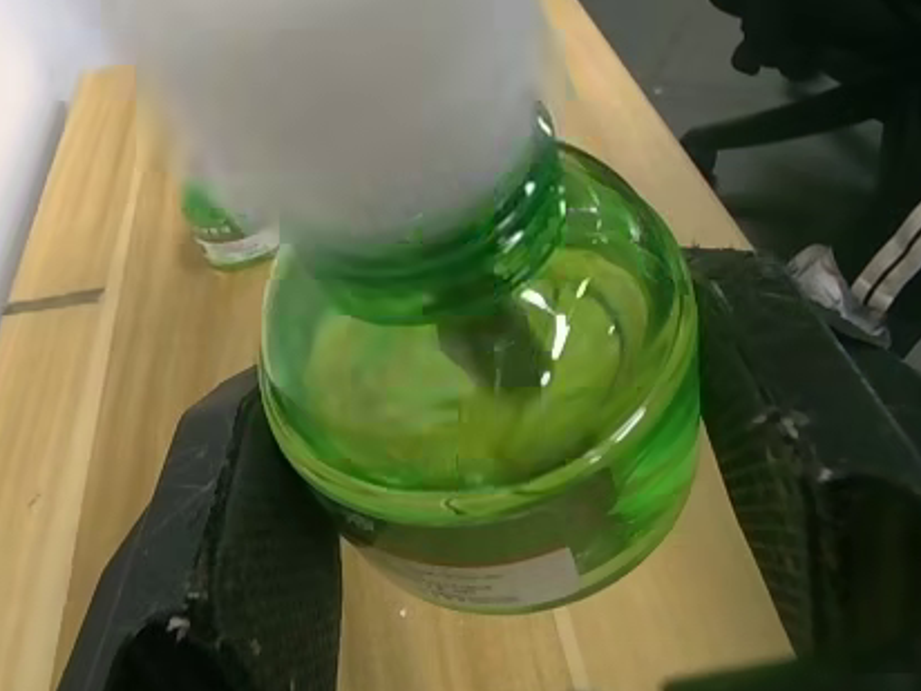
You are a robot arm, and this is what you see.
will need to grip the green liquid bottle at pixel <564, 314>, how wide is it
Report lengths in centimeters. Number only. 3.8
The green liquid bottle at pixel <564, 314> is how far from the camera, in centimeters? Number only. 7.5
